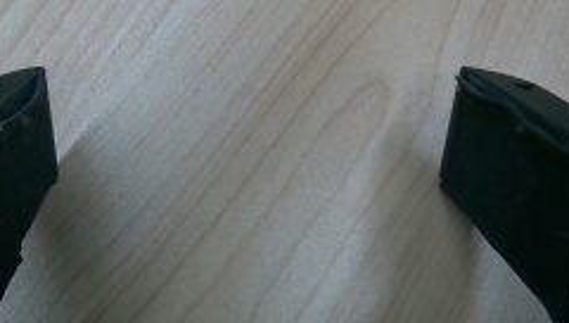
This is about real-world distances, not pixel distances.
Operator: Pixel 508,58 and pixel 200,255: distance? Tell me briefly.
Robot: They're about 0.080m apart.
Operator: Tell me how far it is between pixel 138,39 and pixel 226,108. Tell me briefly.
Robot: Estimated: 0.026m.
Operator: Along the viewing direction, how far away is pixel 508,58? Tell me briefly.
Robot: The camera is 0.120m from pixel 508,58.
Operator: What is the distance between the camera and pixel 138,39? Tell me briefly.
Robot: 0.110m.
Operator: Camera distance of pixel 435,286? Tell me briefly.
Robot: Roughly 0.101m.
